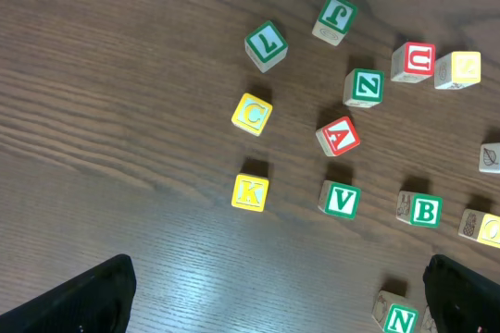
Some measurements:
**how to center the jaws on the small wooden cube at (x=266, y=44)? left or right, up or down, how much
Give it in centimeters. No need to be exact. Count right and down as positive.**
(-1, -5)

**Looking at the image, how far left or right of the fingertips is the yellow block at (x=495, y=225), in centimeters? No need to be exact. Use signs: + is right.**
22

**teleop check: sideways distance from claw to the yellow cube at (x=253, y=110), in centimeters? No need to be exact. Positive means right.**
-2

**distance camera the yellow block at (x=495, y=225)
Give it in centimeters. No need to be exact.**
30

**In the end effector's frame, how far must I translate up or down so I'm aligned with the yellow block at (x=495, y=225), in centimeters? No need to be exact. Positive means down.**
11

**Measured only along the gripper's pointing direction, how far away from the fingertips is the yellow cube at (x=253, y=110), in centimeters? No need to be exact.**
20

